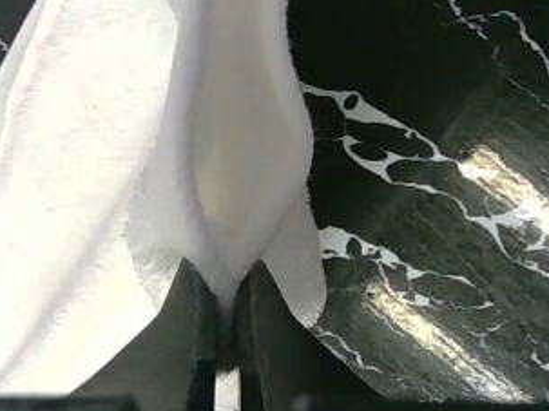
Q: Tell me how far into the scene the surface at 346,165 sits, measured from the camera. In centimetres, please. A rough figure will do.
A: 27cm or so.
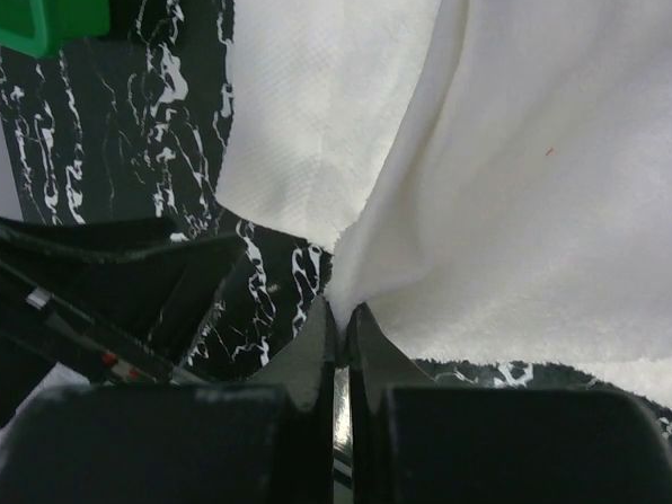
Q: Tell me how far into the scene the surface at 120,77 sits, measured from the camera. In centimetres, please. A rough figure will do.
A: 36cm or so.
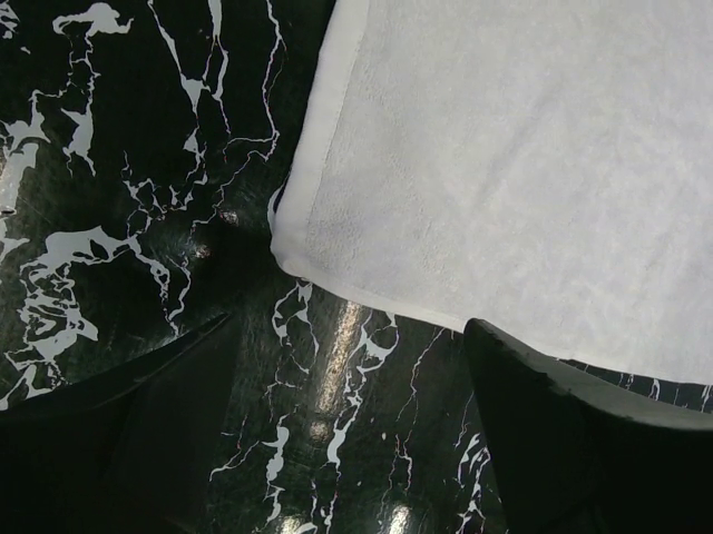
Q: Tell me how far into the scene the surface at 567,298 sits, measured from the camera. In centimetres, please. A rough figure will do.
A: 30cm or so.
